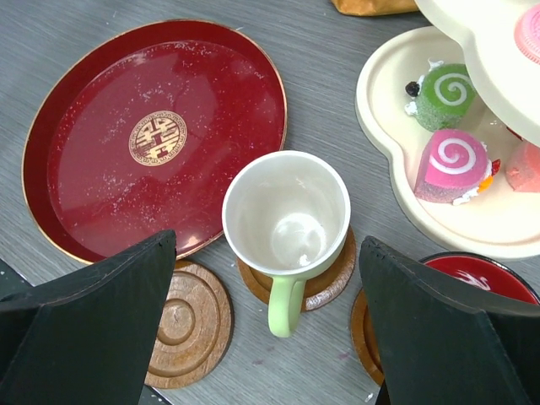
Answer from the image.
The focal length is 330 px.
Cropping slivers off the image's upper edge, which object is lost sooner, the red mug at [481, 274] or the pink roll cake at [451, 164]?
the pink roll cake
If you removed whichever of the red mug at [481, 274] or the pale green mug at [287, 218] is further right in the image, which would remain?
the pale green mug
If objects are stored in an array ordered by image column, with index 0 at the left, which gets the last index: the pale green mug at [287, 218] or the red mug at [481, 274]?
the red mug
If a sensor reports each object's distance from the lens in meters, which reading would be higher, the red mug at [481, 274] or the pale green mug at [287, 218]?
the pale green mug
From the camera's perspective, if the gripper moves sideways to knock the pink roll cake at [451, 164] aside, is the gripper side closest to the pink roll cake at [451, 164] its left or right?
right
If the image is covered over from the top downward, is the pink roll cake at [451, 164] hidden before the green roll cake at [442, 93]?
no
